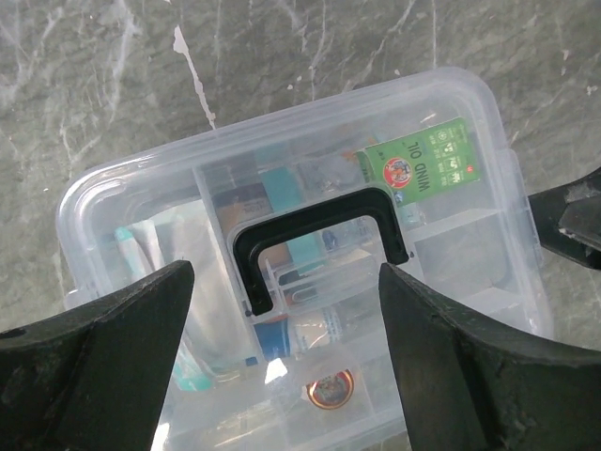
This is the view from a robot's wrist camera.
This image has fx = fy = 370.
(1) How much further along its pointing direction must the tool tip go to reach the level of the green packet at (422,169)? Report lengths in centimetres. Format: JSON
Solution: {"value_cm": 6.0}
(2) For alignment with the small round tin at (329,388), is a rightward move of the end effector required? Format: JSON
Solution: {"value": true}
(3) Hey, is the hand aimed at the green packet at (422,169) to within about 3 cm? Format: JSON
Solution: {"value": false}
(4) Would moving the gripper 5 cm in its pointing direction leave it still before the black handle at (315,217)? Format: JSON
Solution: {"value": false}
